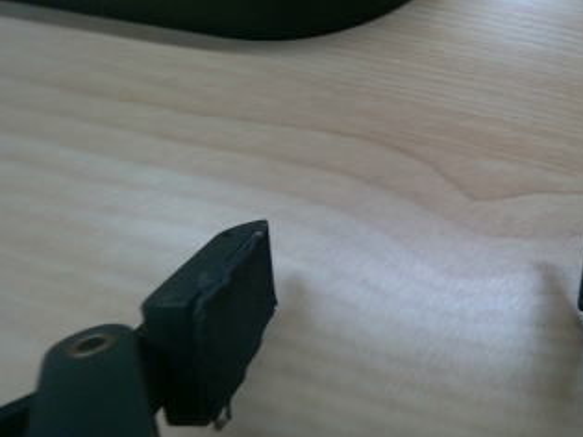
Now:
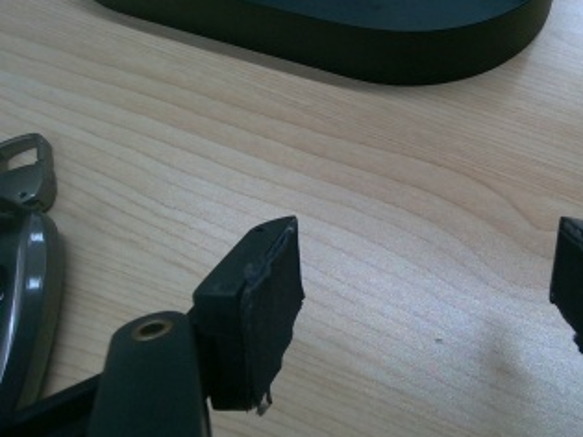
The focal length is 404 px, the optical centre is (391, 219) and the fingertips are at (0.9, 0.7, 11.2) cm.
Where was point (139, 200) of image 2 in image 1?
out of view
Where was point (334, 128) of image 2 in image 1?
[204, 105]
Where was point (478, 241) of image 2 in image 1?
[401, 226]
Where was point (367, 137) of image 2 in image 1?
[249, 111]
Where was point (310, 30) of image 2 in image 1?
out of view
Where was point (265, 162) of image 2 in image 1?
[116, 159]
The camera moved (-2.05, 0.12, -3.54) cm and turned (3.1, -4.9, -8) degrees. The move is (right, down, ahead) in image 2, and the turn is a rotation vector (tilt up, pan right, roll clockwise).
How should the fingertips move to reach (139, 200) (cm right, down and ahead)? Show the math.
Match in image 1: out of view, so can't triangulate
Estimated depth ≈ 16.5 cm
Right of the camera = (x − centre x) × depth ÷ focal length = (139 − 391) × 16.5 ÷ 404 = -10.3 cm
Down from the camera = (y − centre y) × depth ÷ focal length = (200 − 219) × 16.5 ÷ 404 = -0.8 cm
Offset = (right, down, depth) − fingertips = (-10.3, -0.8, 16.5) − (0.9, 0.7, 11.2) = (-11.2, -1.5, 5.3) cm
If I closed now, would that point be between the fingertips? no
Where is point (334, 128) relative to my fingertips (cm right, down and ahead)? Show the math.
Match in image 1: (204, 105)
Lens distortion: small
With the camera's turn undone = (204, 105) rotated by (-3.1, 4.9, 8) degrees = (262, 110)
Shift in x = 262 − 334 = -72 px
Pixels from centre = 262 − 391 = -129 px
Depth = (focal length × move right − pixels from centre × move ahead) ÷ shift = (404 × (-2.05) − (-129) × (-3.54)) ÷ (-72) = (-828.2 − 456.66) ÷ (-72) = -1284.86 ÷ (-72) = 17.8 cm
Right of the camera = (x − centre x) × depth ÷ focal length = (334 − 391) × 17.8 ÷ 404 = -2.5 cm
Down from the camera = (y − centre y) × depth ÷ focal length = (128 − 219) × 17.8 ÷ 404 = -4.0 cm
Offset = (right, down, depth) − fingertips = (-2.5, -4.0, 17.8) − (0.9, 0.7, 11.2) = (-3.4, -4.7, 6.6) cm
If I closed now, would that point be between the fingertips? no
